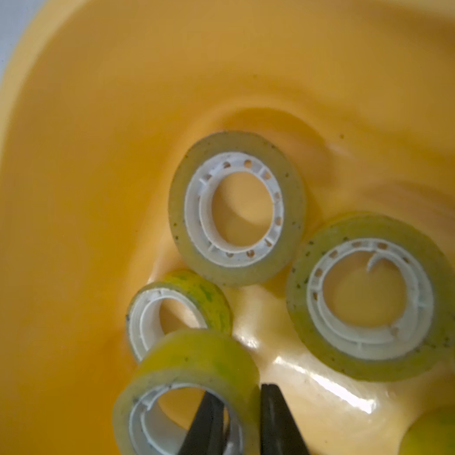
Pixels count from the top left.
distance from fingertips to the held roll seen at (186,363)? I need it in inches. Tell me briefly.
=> The separation between the fingertips and the held roll seen at (186,363) measures 1.1 inches.
